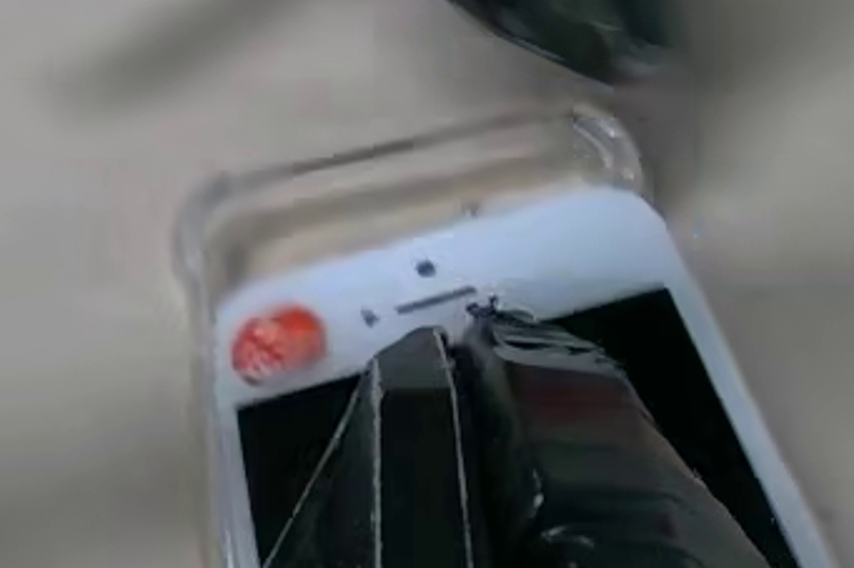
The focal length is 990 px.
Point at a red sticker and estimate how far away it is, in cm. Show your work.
Location: (281, 341)
Edges: (230, 360), (322, 326)
Size in pixels = √((322 - 230)² + (360 - 326)²) = 98 px
True size ≈ 1.1 cm
Distance from the camera = focal length × true size / size in pixels = 990 × 1.1 / 98 = 11.1 cm
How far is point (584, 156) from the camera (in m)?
0.12
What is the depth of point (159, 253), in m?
0.12
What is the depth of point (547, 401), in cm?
7.5
